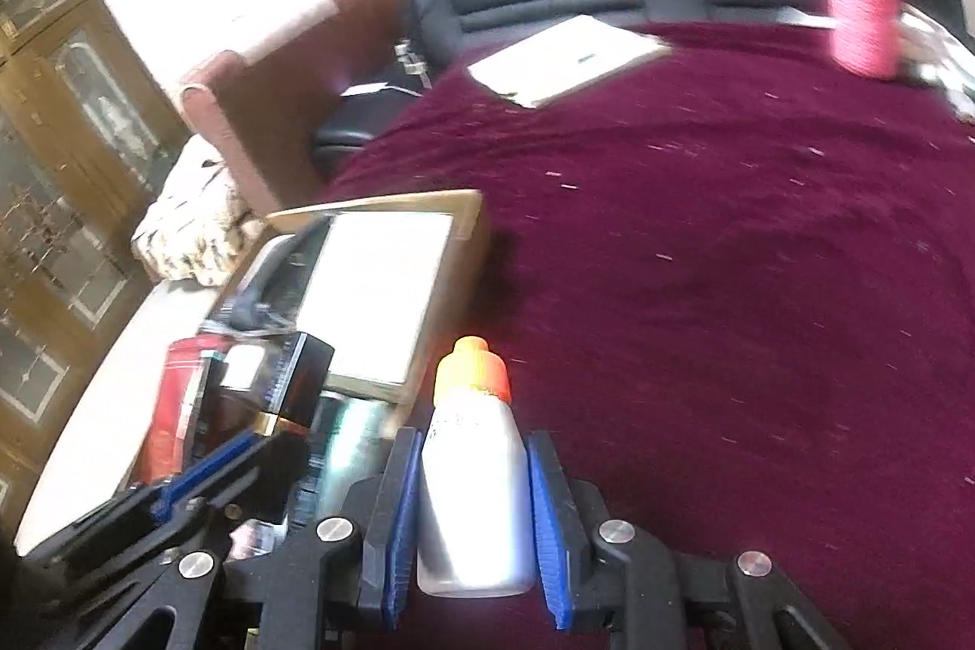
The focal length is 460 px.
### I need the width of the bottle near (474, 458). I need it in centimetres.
Something like 2.4 cm.

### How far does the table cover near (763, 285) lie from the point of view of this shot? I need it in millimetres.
It's about 222 mm away.

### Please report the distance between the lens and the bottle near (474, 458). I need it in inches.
Looks like 4.0 in.

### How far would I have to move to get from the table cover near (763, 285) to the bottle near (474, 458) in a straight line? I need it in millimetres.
Around 212 mm, point to point.

